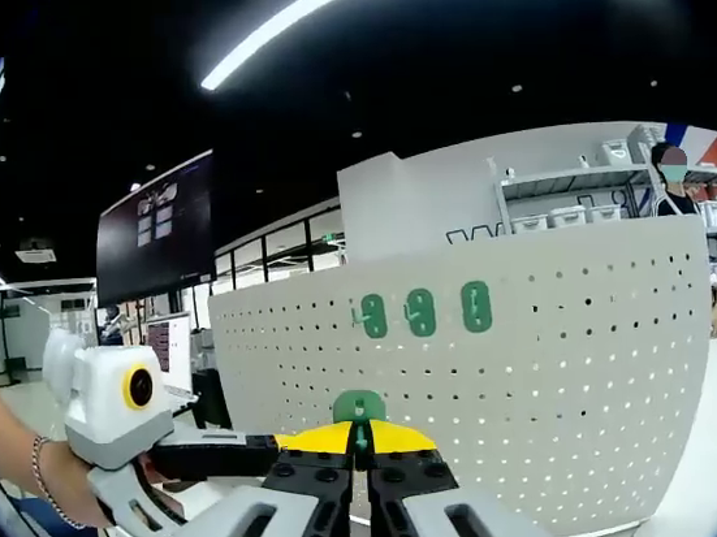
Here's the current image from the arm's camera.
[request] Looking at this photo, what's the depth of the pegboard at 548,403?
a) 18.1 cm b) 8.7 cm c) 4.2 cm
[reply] a) 18.1 cm
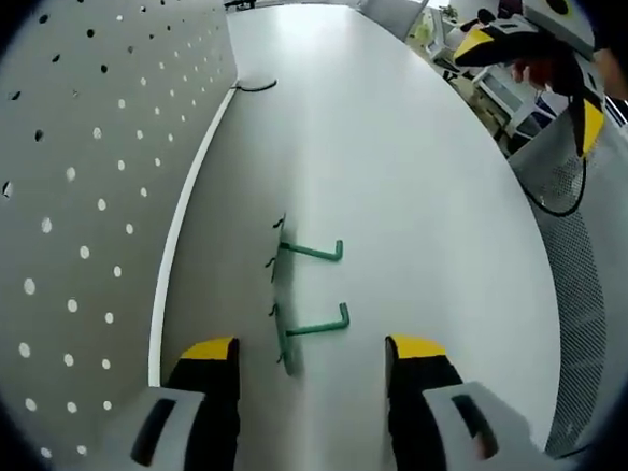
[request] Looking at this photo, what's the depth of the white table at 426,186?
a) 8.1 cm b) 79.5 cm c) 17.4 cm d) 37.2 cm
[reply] c) 17.4 cm
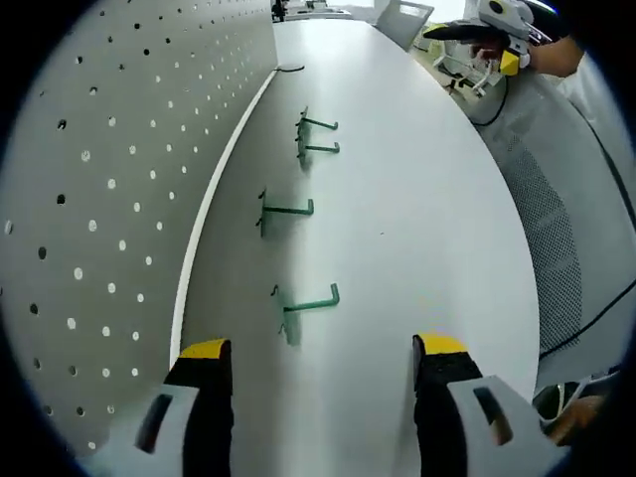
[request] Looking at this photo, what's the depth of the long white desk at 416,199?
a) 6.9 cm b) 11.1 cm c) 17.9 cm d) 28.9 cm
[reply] c) 17.9 cm
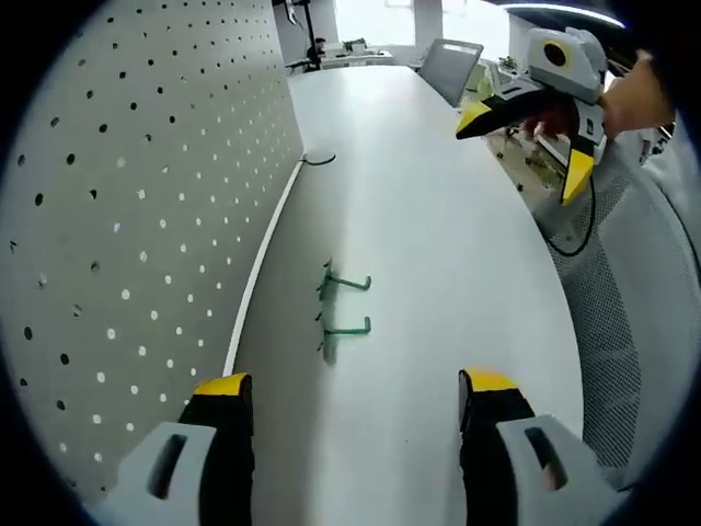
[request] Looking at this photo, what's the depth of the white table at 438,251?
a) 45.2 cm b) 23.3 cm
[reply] b) 23.3 cm
